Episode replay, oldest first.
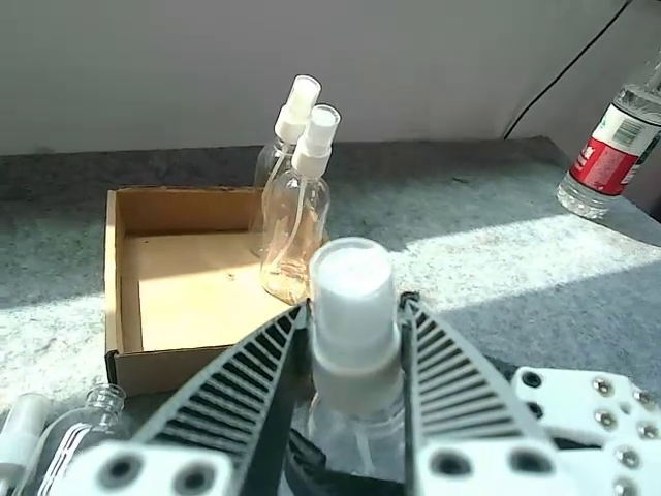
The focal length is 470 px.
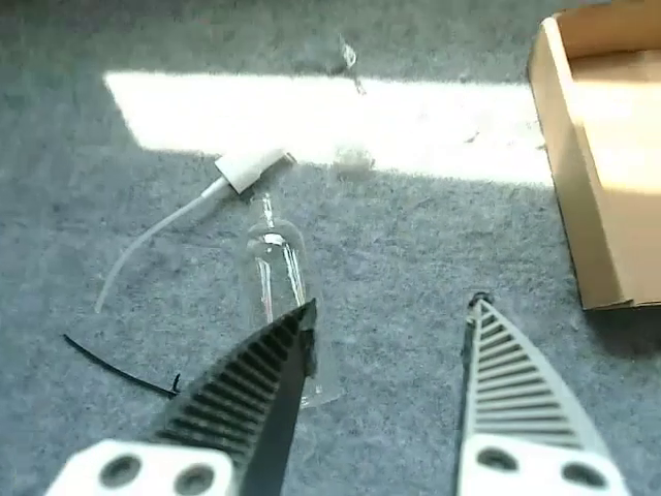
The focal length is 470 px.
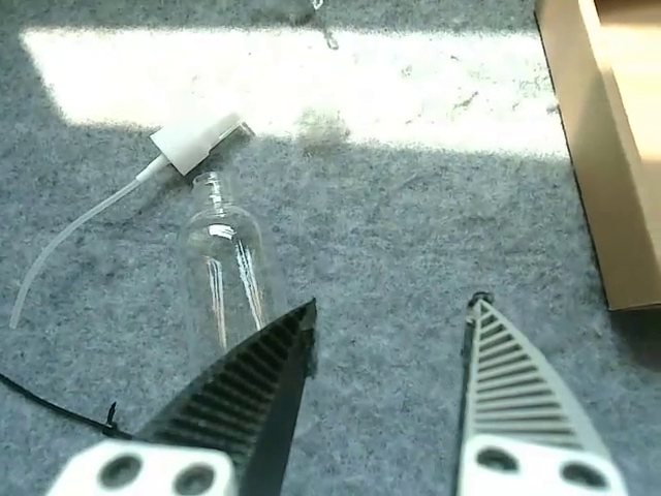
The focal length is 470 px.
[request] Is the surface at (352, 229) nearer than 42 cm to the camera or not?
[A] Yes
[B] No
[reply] [A]
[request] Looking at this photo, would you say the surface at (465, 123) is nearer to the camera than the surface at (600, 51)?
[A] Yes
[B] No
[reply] [B]
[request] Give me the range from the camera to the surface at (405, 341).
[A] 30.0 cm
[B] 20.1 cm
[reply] [B]
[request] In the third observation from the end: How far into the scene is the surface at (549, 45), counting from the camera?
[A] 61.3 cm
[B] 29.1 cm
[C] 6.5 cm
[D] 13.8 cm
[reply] [A]
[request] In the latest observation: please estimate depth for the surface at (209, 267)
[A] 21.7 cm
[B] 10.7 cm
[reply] [A]
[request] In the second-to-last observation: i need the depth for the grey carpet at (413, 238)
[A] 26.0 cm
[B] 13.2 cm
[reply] [A]
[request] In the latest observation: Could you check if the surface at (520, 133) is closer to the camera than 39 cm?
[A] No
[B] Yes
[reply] [B]
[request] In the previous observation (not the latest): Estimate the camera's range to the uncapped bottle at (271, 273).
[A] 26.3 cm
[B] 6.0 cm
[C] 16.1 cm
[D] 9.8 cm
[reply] [A]
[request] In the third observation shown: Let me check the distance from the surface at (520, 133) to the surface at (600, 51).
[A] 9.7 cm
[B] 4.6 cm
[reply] [B]
